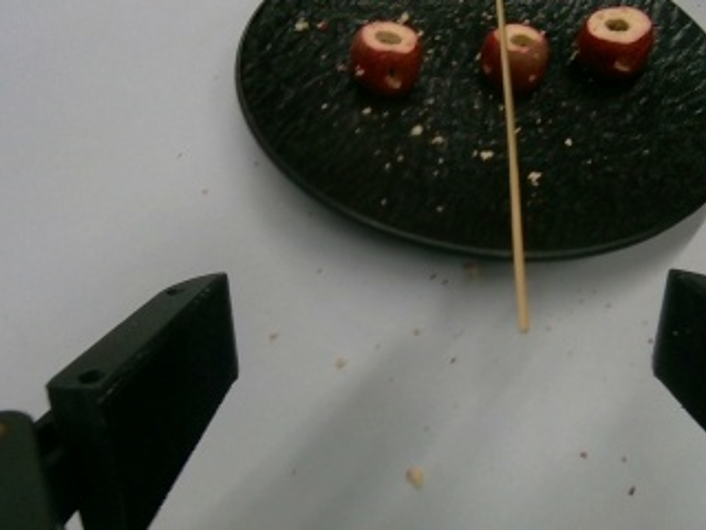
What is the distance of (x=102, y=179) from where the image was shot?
0.651 feet

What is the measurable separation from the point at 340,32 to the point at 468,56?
0.199 feet

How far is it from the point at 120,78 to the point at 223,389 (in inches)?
7.69

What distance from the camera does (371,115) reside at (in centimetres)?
19.6

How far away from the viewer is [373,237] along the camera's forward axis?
7.02 inches

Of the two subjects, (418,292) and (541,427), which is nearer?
(541,427)

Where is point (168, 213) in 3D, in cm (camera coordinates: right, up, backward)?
(-6.9, 2.0, -18.8)

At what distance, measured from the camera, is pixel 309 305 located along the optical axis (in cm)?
16.5

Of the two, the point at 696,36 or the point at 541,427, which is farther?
the point at 696,36

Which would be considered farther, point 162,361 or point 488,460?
point 488,460

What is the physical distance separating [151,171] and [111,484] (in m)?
0.159

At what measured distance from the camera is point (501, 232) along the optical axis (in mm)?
154

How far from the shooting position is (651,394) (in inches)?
5.61

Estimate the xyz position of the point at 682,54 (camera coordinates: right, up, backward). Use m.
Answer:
(0.148, 0.095, -0.201)

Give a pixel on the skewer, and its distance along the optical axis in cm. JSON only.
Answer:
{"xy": [512, 188], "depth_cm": 16.8}

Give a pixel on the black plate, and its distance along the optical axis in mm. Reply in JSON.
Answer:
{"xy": [634, 166], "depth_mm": 173}

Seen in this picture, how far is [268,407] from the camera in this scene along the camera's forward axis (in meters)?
0.148

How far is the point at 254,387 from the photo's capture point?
0.496 feet

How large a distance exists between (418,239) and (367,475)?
7.1 cm
